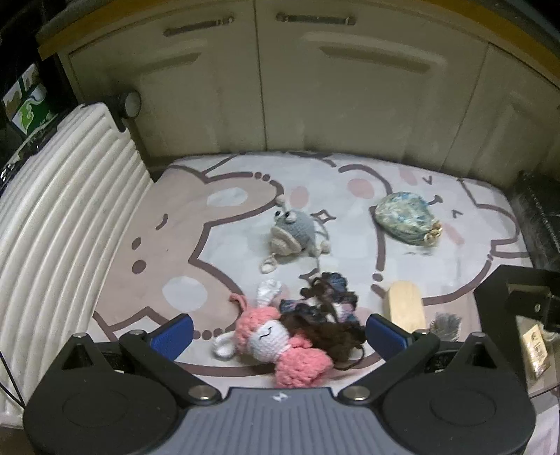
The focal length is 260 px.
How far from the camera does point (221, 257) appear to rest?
345mm

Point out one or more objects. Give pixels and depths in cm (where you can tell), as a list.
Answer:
- wooden oval brush (404, 308): 27.3 cm
- white ribbed panel (52, 217)
- yellow card (533, 346)
- dark-haired doll (329, 315): 24.5 cm
- pink crochet bunny (276, 346): 23.9 cm
- grey crochet toy (294, 232): 31.1 cm

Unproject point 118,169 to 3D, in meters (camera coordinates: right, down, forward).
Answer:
(-0.262, -0.142, 0.346)

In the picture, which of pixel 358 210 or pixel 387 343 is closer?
pixel 387 343

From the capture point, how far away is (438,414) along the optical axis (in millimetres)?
46

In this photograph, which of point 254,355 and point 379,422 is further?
point 254,355

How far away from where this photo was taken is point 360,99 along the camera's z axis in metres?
0.35

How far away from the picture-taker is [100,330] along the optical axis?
0.962 feet

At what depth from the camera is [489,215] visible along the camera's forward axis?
1.263 feet

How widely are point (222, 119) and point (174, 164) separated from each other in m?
0.13

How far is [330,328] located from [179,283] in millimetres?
203

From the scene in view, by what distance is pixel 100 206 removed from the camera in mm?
319

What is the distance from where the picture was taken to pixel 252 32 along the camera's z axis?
0.872 ft

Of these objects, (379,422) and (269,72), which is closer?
(379,422)

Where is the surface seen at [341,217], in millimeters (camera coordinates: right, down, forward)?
(87, -59, 376)

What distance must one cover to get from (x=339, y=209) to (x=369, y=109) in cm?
17.9

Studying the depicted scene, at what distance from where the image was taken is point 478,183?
0.42 m

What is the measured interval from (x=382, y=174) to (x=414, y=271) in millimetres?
191
